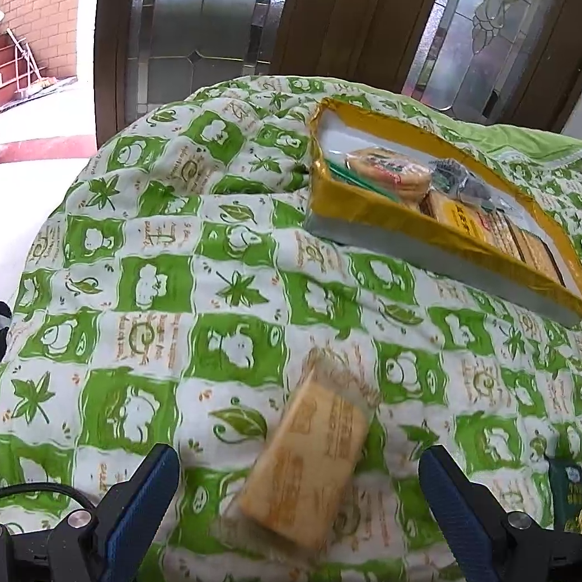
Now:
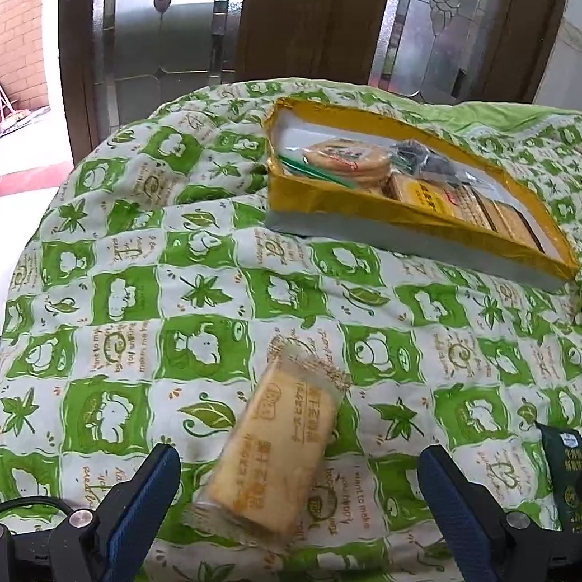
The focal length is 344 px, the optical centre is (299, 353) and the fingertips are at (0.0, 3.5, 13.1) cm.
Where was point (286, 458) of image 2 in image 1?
[318, 474]
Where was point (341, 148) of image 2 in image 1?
[383, 158]
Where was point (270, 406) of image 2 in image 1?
[305, 420]
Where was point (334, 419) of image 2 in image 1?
[365, 437]
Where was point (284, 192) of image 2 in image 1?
[329, 197]
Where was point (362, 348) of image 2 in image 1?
[393, 366]
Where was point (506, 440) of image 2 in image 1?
[518, 470]
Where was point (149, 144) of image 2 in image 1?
[191, 127]
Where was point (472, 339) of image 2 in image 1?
[496, 368]
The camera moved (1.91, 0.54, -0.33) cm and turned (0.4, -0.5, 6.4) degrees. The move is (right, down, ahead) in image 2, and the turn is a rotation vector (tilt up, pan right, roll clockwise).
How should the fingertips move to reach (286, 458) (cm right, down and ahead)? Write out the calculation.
In image 1: (318, 474)
Lens distortion: small
Corrected for the turn = (318, 474) rotated by (-0.4, 0.5, -6.4) degrees = (335, 474)
Shift in x = 335 - 286 = 49 px
Pixels from centre = 335 - 299 = 36 px
Depth = (focal length · move right - pixels from centre · move ahead) / shift = (344 · 1.91 - 36 · (-0.33)) / 49 = (657.04 - (-11.88)) / 49 = 668.92 / 49 = 13.7 cm
Right of the camera = (x - centre x) · depth / focal length = (286 - 299) · 13.7 / 344 = -0.5 cm
Down from the camera = (y - centre y) · depth / focal length = (458 - 353) · 13.7 / 344 = 4.2 cm
Offset = (right, down, depth) - fingertips = (-0.5, 4.2, 13.7) - (0.0, 3.5, 13.1) = (-0.5, 0.7, 0.6) cm
If I closed now, would that point be between the fingertips? maybe
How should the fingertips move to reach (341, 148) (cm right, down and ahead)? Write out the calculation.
In image 1: (383, 158)
Lens distortion: too large to triangulate
Depth by eye ≈ 25.9 cm
Right of the camera ≈ 3.7 cm
Down from the camera ≈ -17.8 cm
Offset = (right, down, depth) - fingertips = (3.7, -17.8, 25.9) - (0.0, 3.5, 13.1) = (3.7, -21.3, 12.8) cm
If I closed now, would that point be between the fingertips? no
